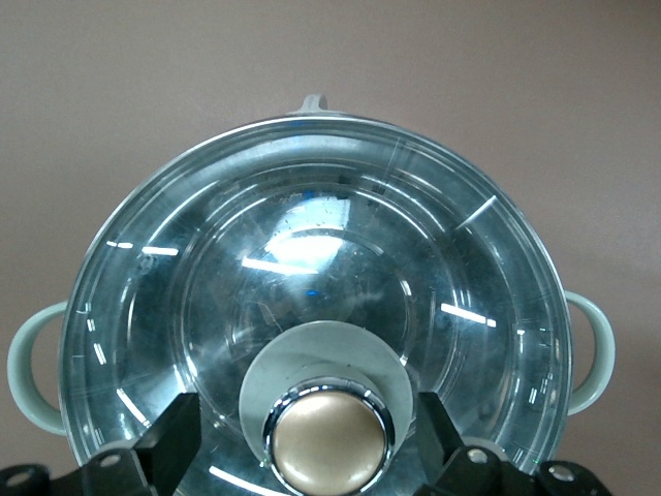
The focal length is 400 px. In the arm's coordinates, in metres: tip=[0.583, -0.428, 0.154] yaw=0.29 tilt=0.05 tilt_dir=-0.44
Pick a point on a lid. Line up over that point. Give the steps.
Lid: at (292, 221)
Going straight down, the gripper lands at: (308, 404)
Gap right in the image ≈ -0.009 m
Gap up in the image ≈ 0.072 m
Image right, in the arm's axes = (cos(yaw), sin(yaw)) = (cos(0.29), sin(0.29)) = (0.958, 0.286)
Image up, in the arm's axes = (-sin(yaw), cos(yaw)) = (-0.286, 0.958)
Move = gap right × image right + gap up × image up = -0.009 × (0.958, 0.286) + 0.072 × (-0.286, 0.958) = (-0.029, 0.066) m
Goal = tip + move = (0.583, -0.428) + (-0.029, 0.066) = (0.554, -0.362) m
Length of the move = √((-0.029)² + 0.066²) = 0.072 m
Lined up already (within 0.02 m)? 0.072 ≥ 0.02, so no
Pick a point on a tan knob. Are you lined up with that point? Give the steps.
Tan knob: at (328, 436)
Going straight down, the gripper lands at: (308, 404)
Gap right in the image ≈ 0.007 m
Gap up in the image ≈ 0.004 m
Image right, in the arm's axes = (cos(yaw), sin(yaw)) = (cos(0.29), sin(0.29)) = (0.958, 0.286)
Image up, in the arm's axes = (-sin(yaw), cos(yaw)) = (-0.286, 0.958)
Move = gap right × image right + gap up × image up = 0.007 × (0.958, 0.286) + 0.004 × (-0.286, 0.958) = (0.006, 0.006) m
Goal = tip + move = (0.583, -0.428) + (0.006, 0.006) = (0.589, -0.422) m
Length of the move = √(0.006² + 0.006²) = 0.008 m
Lined up (within 0.02 m)? 0.008 < 0.02, so yes
